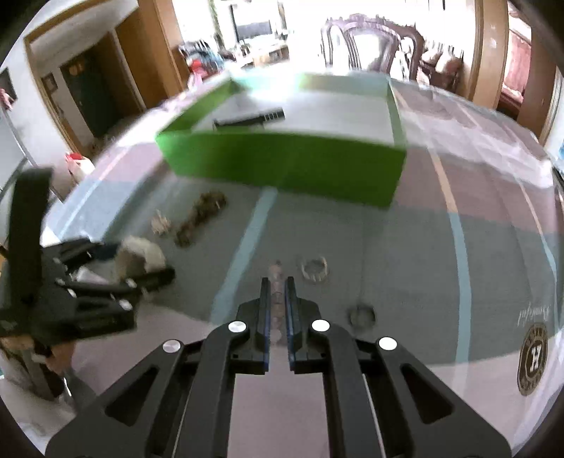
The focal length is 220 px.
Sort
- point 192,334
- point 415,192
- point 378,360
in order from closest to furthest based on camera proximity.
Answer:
1. point 378,360
2. point 192,334
3. point 415,192

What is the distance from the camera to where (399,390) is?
4.2 cm

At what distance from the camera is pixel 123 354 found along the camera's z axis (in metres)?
0.143

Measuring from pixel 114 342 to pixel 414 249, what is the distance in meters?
0.306

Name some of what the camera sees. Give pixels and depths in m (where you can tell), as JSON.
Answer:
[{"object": "pink bead bracelet", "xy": [276, 278]}, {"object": "green box", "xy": [282, 165], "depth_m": 0.200}, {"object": "watch", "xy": [139, 257], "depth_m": 0.174}]

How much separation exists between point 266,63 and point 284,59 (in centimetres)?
77.7

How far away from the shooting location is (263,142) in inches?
7.19

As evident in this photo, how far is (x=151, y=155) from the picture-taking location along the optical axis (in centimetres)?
34.0

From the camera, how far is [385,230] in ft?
0.610

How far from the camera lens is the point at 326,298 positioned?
159mm

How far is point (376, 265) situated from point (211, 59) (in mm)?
3220

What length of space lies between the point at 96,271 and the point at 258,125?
0.316 meters

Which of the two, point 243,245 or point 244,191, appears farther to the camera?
point 244,191

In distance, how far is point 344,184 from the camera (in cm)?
19.3

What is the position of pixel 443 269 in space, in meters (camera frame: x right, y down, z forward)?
(0.149, 0.036, 0.153)

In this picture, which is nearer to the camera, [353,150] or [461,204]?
[353,150]

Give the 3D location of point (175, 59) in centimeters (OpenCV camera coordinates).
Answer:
(-146.4, -241.0, 208.3)

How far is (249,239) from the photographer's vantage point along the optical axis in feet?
0.660
